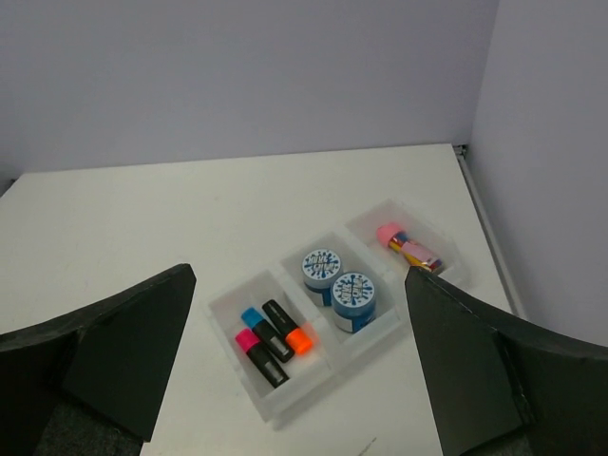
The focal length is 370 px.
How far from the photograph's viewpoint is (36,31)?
71.2cm

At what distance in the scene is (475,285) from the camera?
58.6cm

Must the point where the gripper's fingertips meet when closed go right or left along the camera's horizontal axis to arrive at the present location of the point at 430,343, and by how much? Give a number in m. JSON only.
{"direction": "right", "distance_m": 0.043}

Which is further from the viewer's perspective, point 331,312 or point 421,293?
point 331,312

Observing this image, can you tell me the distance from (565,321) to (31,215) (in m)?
1.056

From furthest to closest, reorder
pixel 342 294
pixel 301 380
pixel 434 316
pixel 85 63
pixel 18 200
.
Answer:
pixel 18 200 → pixel 85 63 → pixel 342 294 → pixel 301 380 → pixel 434 316

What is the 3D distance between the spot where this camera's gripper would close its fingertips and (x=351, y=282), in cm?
39.3

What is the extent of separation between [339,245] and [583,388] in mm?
541

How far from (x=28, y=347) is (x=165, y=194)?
2.708 feet

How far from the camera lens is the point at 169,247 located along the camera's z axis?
2.376 ft

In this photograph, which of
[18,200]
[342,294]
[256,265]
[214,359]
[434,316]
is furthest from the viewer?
[18,200]

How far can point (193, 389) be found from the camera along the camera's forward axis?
52.6cm

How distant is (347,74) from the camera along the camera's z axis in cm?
75.5

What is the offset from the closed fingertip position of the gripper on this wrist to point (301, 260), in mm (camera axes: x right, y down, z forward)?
(-11, 37, 439)

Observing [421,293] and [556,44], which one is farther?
[556,44]

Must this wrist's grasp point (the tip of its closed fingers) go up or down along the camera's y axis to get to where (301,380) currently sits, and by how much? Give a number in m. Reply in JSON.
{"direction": "down", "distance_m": 0.180}

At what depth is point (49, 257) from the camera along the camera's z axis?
742 mm

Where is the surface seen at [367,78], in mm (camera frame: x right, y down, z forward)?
(112, -301, 760)

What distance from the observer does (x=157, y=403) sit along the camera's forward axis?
0.389 feet

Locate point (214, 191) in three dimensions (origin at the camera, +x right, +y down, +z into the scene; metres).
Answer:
(-0.218, -0.075, 0.827)

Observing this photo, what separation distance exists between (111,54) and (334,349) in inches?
27.97

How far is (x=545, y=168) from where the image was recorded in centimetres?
52.3

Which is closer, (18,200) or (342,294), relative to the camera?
(342,294)

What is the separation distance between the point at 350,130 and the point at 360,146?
0.052 meters

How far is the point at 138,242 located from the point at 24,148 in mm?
477

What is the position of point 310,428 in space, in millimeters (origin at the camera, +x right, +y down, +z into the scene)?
(-3, 261, 475)

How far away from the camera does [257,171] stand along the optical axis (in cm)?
85.7
